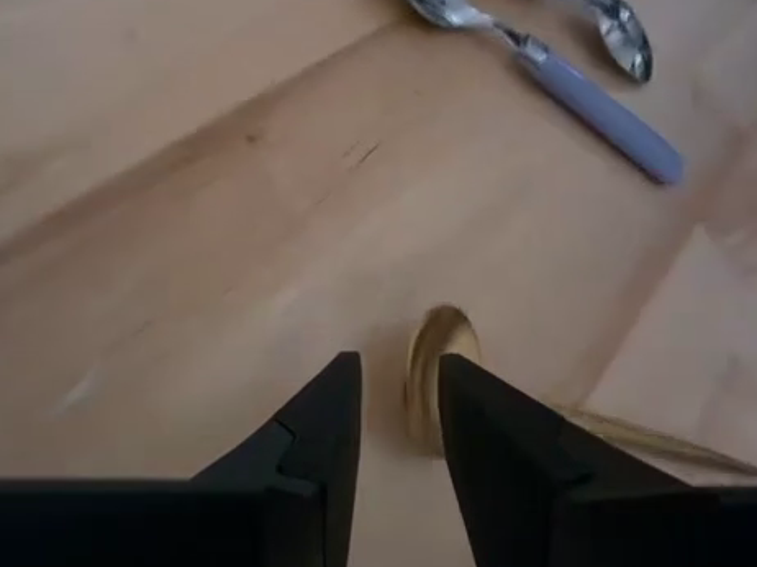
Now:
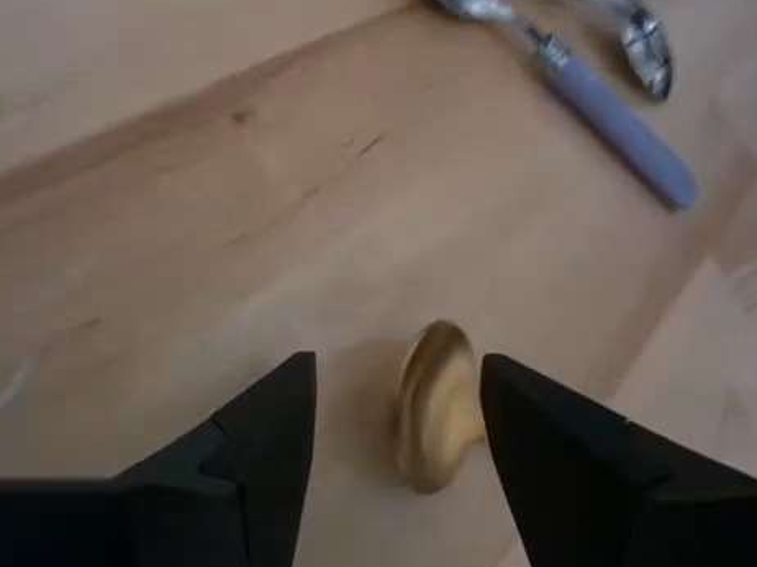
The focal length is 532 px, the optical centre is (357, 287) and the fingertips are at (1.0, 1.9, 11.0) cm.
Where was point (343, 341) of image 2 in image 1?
[359, 327]
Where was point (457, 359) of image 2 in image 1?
[461, 337]
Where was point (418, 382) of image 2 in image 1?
[425, 360]
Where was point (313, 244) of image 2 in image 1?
[325, 246]
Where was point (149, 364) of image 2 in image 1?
[196, 358]
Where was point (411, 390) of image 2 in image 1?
[419, 367]
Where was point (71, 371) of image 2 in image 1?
[132, 368]
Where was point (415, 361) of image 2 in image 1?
[420, 342]
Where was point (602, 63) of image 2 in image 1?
[583, 53]
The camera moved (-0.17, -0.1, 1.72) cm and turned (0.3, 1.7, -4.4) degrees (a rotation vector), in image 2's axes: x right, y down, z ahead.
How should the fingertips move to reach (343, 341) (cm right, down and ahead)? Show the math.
Same point in image 1: (359, 327)
Lens distortion: small, but there's too little parallax to triangulate reliably
Depth by eye ≈ 12.6 cm
Right of the camera = (x − centre x) × depth ÷ focal length = (343 − 357) × 12.6 ÷ 532 = -0.3 cm
Down from the camera = (y − centre y) × depth ÷ focal length = (341 − 287) × 12.6 ÷ 532 = 1.3 cm
From the fingertips = (right, down, depth) − fingertips = (-0.3, 1.3, 12.6) − (1.0, 1.9, 11.0) = (-1.3, -0.6, 1.6) cm
Between the fingers? no
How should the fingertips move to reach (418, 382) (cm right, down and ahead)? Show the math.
Same point in image 1: (425, 360)
Lens distortion: small
With the camera's turn undone = (425, 360) rotated by (-0.3, -1.7, 4.4) degrees = (403, 367)
Parallax in x = 403 − 418 = -15 px
Pixels from centre = 403 − 357 = 46 px
Depth = (focal length × move right − pixels from centre × move ahead) ÷ parallax = (532 × (-0.17) − 46 × 1.72) ÷ (-15) = (-90.44 − 79.12) ÷ (-15) = -169.56 ÷ (-15) = 11.3 cm
Right of the camera = (x − centre x) × depth ÷ focal length = (418 − 357) × 11.3 ÷ 532 = 1.3 cm
Down from the camera = (y − centre y) × depth ÷ focal length = (382 − 287) × 11.3 ÷ 532 = 2.0 cm
From the fingertips = (right, down, depth) − fingertips = (1.3, 2.0, 11.3) − (1.0, 1.9, 11.0) = (0.3, 0.1, 0.3) cm
Between the fingers? yes
